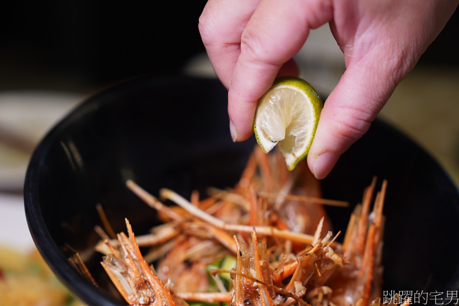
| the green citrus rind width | 28 mm |
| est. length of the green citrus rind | 40 mm |
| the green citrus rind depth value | 223 mm |
